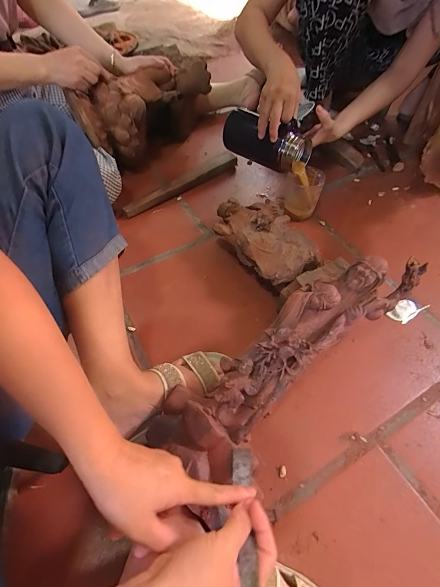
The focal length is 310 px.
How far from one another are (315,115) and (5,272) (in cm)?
69.7

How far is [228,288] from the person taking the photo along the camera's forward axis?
2.146 feet

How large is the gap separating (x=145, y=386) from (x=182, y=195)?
1.839 ft

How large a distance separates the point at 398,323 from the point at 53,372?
1.892 feet

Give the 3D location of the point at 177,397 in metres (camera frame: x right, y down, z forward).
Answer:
(-0.057, 0.139, 0.411)

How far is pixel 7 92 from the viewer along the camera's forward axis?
26.08 inches

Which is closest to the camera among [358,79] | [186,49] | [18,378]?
[18,378]

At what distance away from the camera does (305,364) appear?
0.38 metres

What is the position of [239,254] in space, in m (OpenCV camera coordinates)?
(0.041, -0.080, 0.629)

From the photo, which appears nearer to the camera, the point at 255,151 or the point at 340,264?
the point at 340,264

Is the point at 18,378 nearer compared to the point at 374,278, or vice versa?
the point at 18,378

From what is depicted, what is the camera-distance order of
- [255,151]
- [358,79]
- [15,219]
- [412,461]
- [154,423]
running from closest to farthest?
[15,219] → [154,423] → [412,461] → [255,151] → [358,79]

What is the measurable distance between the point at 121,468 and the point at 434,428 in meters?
0.47

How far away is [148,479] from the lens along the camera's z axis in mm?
274

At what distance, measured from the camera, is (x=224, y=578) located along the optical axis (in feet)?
0.78

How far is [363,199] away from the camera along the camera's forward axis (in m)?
0.80

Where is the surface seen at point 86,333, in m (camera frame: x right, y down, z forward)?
(-0.171, 0.051, 0.392)

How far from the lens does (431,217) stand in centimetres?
68.6

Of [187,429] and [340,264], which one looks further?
[340,264]

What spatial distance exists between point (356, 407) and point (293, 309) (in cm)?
21.6

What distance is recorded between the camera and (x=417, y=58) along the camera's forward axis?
710mm

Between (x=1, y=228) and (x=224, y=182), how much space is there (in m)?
0.63

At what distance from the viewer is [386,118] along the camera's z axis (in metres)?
1.01
